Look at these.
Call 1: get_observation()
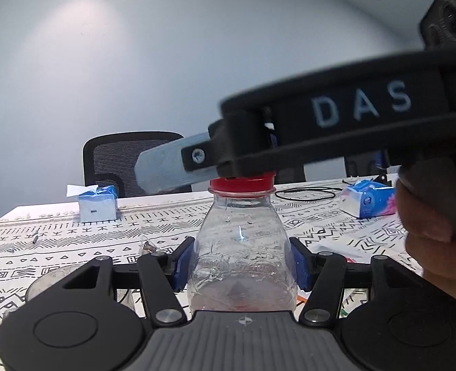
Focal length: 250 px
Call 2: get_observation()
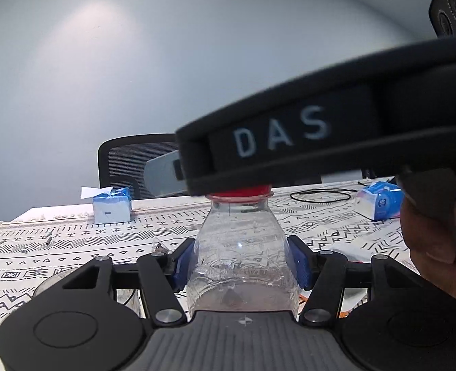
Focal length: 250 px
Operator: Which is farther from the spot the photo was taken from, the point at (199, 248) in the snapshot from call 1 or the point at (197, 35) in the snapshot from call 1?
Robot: The point at (197, 35) in the snapshot from call 1
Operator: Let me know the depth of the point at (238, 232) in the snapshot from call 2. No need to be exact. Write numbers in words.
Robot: One hundred seventeen millimetres
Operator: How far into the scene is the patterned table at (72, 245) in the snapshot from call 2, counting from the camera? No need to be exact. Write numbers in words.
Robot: Four hundred seventeen millimetres
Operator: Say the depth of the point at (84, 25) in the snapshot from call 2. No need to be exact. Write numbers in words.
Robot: One thousand one hundred forty-five millimetres
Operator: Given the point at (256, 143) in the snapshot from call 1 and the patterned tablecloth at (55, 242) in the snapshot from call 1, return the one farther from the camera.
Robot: The patterned tablecloth at (55, 242) in the snapshot from call 1
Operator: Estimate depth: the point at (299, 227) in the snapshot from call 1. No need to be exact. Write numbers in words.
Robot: Five hundred twenty-eight millimetres
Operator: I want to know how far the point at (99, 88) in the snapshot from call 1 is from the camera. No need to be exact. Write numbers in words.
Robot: One thousand four hundred fifteen millimetres
